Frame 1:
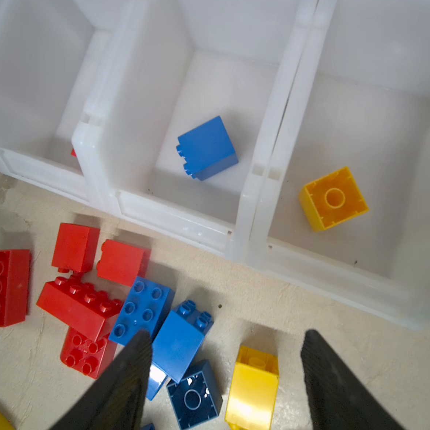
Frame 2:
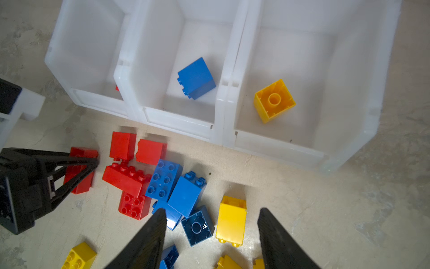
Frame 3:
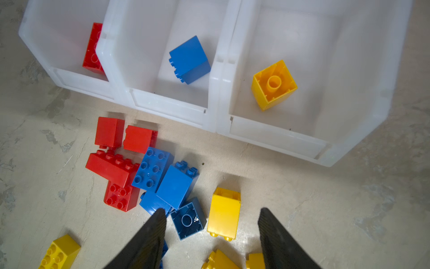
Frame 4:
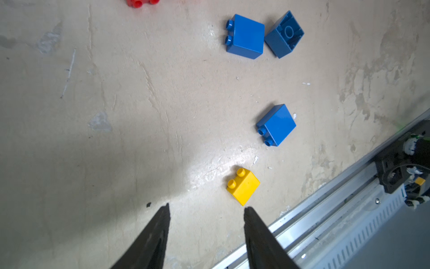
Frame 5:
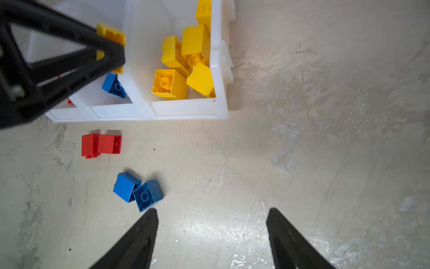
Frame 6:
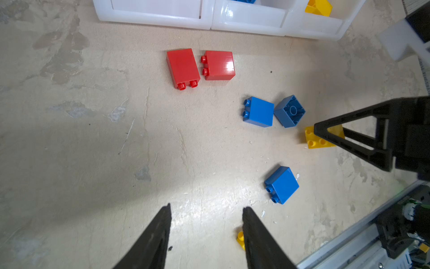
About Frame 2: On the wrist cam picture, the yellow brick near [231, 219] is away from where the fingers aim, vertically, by 77 millimeters down.
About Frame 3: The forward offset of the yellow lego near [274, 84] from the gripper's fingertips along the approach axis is 102 millimeters.
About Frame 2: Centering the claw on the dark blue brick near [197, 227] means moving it 18 millimeters left and 105 millimeters down.
